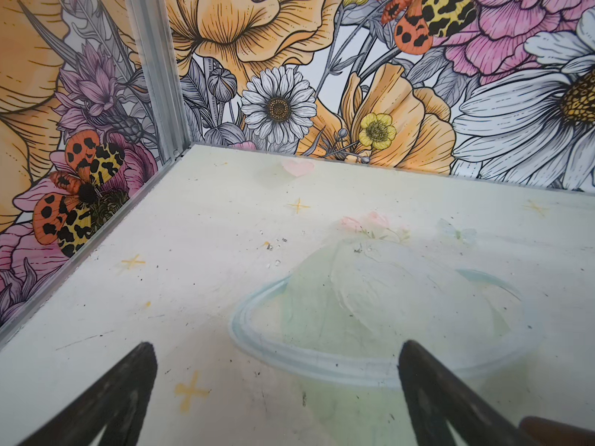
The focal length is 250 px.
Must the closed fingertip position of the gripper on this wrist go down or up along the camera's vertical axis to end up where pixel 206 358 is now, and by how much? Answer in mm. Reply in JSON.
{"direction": "down", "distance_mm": 49}

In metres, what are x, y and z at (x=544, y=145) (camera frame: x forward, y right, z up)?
(0.411, 0.375, 0.112)

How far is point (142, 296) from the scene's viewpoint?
0.218 metres

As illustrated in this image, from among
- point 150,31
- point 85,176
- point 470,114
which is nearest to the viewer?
point 85,176

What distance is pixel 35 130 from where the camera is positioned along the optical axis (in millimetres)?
231

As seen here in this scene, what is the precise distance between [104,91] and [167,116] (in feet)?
0.391

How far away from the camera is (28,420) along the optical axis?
0.494 feet

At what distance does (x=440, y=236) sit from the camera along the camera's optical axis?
314 mm

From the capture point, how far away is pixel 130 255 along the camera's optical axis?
0.814 ft

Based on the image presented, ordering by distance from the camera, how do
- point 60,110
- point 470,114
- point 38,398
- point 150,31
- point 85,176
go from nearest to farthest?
point 38,398 < point 60,110 < point 85,176 < point 150,31 < point 470,114

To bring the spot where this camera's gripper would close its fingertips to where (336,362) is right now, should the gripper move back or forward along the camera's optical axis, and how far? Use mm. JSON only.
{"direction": "forward", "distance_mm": 103}

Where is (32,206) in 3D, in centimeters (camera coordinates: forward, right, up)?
(23.9, -27.7, 1.5)

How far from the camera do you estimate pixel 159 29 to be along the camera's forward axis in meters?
0.356

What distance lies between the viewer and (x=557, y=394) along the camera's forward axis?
20.1 centimetres

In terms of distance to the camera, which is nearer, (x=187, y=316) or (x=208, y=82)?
(x=187, y=316)

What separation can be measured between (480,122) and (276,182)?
0.323 metres

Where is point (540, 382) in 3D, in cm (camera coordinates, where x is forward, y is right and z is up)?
(20.6, 18.0, -11.1)

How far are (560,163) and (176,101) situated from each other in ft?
2.082

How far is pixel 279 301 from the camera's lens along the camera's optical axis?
0.229m

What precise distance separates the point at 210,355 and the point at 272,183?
9.05 inches

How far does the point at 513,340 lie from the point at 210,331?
0.828ft

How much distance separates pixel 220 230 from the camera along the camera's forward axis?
0.939ft

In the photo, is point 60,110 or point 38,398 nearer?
point 38,398

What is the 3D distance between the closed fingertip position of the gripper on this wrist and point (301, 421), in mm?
105

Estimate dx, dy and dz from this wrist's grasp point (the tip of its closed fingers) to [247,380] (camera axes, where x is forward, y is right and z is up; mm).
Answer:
(87, -29, -58)

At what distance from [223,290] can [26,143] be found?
0.238 meters

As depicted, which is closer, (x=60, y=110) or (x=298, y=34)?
(x=60, y=110)
